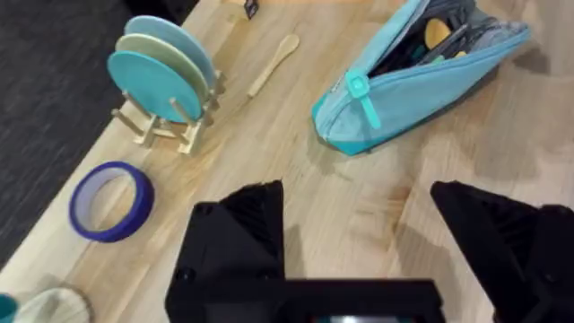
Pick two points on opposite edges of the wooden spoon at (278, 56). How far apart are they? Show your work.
Real size: about 10.8 cm
Endpoints: (247, 92), (296, 36)
Apparent size = sqrt((296 - 247)^2 + (92 - 36)^2) = 74 px
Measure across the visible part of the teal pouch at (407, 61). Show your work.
Real size: about 10.8 cm
Endpoints: (380, 30), (445, 106)
Apparent size = sqrt((445 - 380)^2 + (106 - 30)^2) = 100 px
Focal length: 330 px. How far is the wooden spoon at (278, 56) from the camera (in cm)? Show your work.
Distance = focal length * real size / apparent size = 330 * 10.8 / 74 = 48.2 cm
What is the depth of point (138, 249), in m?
0.382
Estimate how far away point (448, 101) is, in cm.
35.3
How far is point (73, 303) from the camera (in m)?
0.362
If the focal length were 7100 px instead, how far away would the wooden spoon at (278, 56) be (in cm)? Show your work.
Distance = focal length * real size / apparent size = 7100 * 10.8 / 74 = 1036.2 cm
